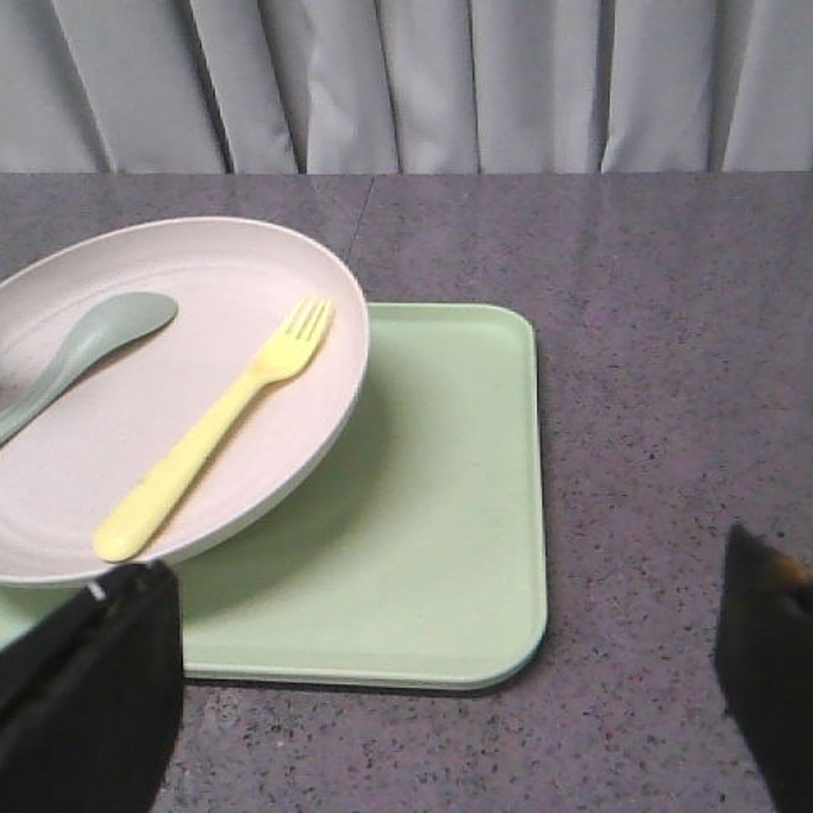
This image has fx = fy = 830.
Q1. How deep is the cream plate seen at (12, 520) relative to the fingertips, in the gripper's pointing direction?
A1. Approx. 24.1 cm.

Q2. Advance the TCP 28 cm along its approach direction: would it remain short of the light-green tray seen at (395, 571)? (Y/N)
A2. N

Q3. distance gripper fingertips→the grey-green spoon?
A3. 39.9 cm from the fingertips.

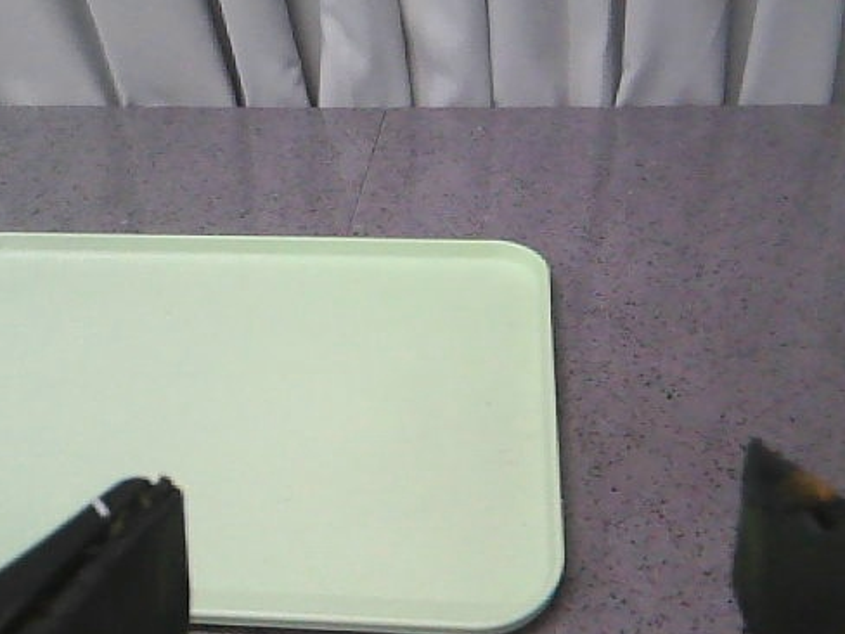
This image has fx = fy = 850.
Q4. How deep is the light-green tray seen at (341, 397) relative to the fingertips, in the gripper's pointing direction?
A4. Approx. 27.9 cm.

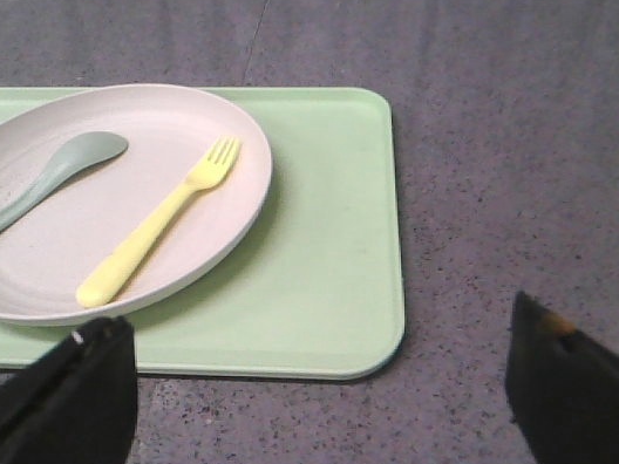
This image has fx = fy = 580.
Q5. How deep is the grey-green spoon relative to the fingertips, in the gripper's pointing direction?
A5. Approx. 30.8 cm.

